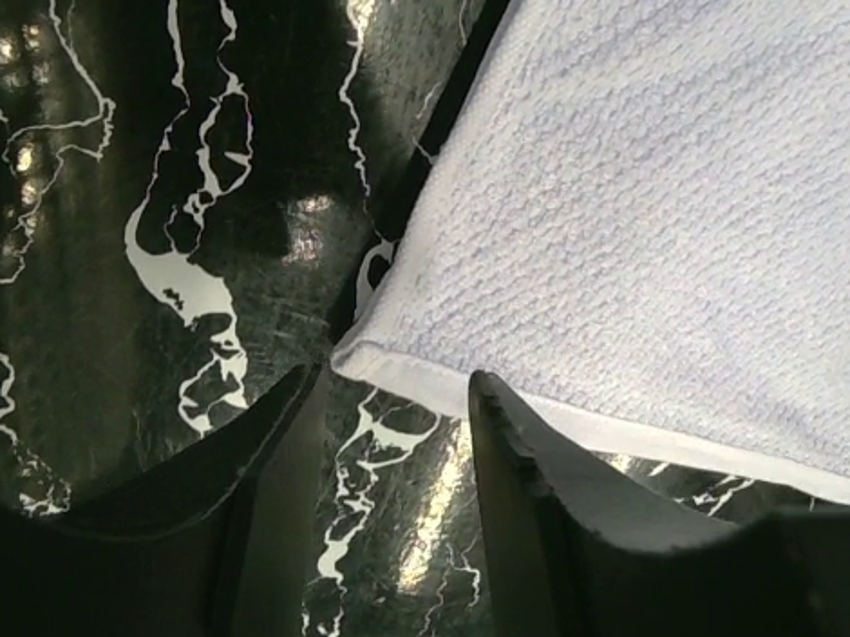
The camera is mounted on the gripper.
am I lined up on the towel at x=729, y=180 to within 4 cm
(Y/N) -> N
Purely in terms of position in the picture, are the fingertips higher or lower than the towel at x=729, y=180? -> lower
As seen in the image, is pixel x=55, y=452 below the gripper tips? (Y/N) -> Y
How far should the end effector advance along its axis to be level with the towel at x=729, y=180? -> 2.3 in
